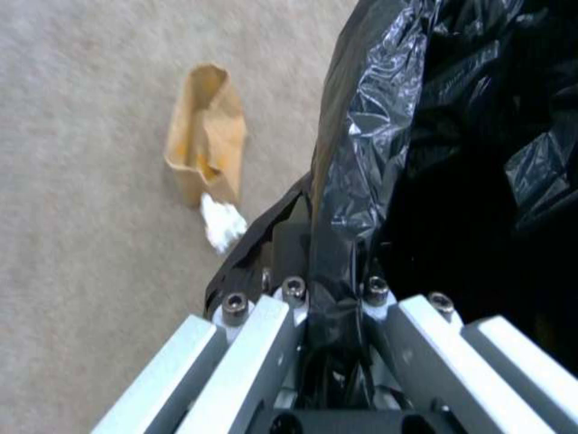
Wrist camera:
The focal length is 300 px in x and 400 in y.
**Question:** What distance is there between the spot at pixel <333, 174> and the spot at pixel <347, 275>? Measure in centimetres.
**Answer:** Somewhere around 2.7 centimetres.

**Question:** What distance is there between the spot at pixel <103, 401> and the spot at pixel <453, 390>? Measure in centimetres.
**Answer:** Somewhere around 39.7 centimetres.

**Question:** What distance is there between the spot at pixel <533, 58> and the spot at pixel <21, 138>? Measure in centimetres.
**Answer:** Somewhere around 56.6 centimetres.

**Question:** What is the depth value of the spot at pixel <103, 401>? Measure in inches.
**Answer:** 13.4 inches or so.

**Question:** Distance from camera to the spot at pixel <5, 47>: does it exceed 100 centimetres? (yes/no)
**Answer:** No.

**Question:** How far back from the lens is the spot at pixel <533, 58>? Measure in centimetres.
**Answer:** Roughly 15.6 centimetres from the viewpoint.

